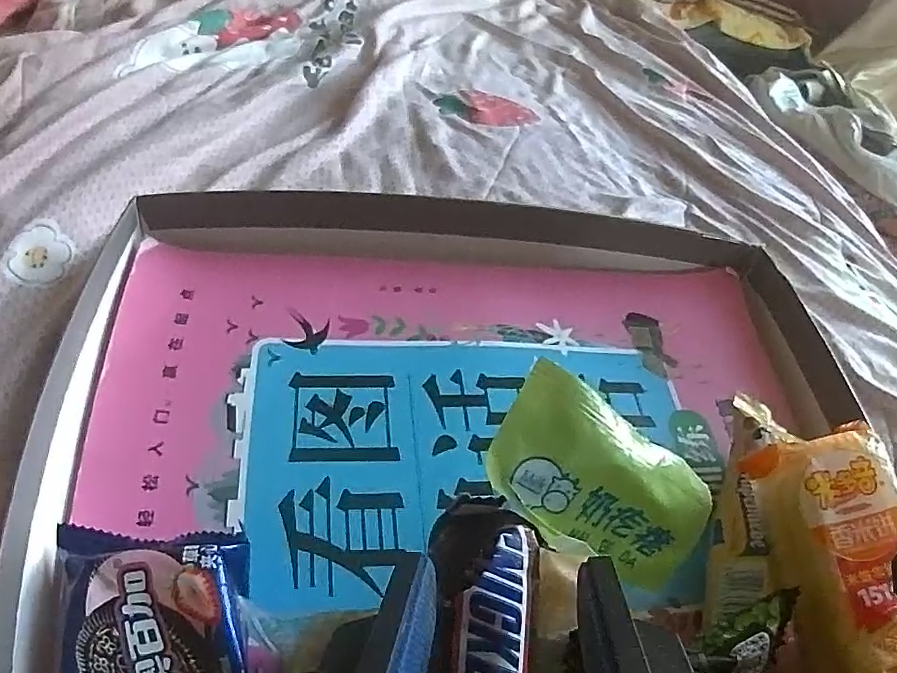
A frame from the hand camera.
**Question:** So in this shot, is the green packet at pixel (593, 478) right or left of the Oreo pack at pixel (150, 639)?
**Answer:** Right

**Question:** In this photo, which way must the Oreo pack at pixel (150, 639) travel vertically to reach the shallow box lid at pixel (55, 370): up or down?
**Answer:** Up

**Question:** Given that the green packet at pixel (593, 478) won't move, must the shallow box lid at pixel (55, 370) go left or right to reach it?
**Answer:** Right

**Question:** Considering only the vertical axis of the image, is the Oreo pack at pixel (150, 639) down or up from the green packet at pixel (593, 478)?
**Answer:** Down

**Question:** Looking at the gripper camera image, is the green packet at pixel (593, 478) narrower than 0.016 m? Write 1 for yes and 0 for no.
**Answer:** 0

